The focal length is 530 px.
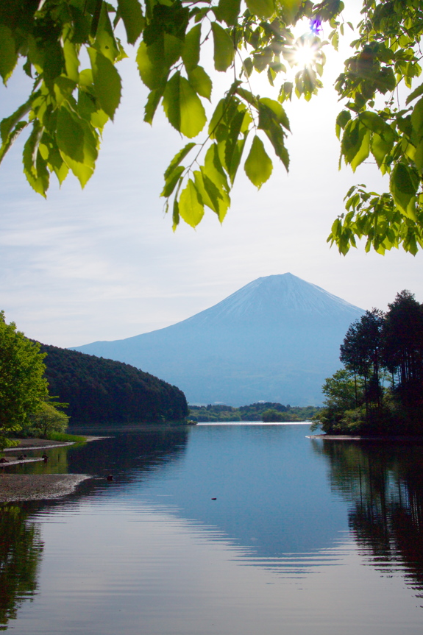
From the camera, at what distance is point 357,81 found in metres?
3.61

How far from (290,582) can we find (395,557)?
3492mm

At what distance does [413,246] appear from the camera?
4498 mm

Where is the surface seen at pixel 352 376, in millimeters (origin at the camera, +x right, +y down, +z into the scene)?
(19885, 8278, 75814)

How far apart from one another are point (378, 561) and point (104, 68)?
574 inches

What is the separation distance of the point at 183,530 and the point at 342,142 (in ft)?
53.9

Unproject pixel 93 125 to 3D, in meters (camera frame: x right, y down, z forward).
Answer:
(-0.37, -0.60, 1.66)

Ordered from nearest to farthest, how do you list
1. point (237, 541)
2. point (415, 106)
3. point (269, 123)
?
point (269, 123), point (415, 106), point (237, 541)

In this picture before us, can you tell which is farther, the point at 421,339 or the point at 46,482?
the point at 421,339

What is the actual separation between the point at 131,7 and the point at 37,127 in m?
0.41

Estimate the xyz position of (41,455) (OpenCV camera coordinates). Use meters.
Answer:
(-13.94, 11.25, 44.41)

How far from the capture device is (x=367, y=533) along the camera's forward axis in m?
16.7

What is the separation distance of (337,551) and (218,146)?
50.1ft

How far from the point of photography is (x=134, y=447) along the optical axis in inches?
2164

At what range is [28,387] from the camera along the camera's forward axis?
30.1m

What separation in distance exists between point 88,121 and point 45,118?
14 cm

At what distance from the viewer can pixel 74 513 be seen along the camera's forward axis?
18.9 metres

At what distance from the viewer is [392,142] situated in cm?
240

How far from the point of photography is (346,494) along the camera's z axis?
78.6 ft

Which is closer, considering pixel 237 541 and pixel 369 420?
pixel 237 541

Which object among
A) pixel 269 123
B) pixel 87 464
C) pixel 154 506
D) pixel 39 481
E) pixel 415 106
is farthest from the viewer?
pixel 87 464

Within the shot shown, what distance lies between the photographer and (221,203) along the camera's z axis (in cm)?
168

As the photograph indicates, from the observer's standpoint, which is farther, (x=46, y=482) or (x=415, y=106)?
(x=46, y=482)
